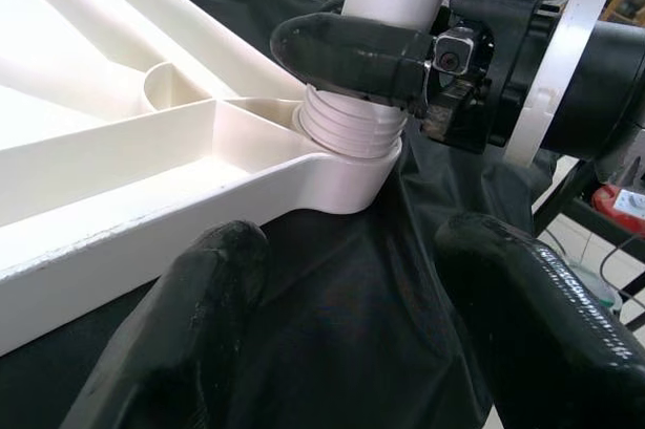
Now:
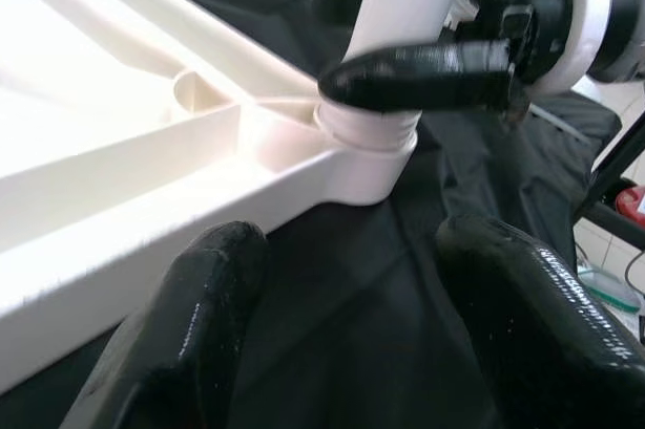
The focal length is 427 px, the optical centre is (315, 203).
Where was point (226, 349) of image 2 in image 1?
on the gripper
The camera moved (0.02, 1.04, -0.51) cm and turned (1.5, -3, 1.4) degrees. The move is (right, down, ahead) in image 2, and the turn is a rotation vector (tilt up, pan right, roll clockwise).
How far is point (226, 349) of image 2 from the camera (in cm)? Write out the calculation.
Same point in image 1: it moves with the camera, so can't triangulate
Estimated depth ~ 7.0 cm
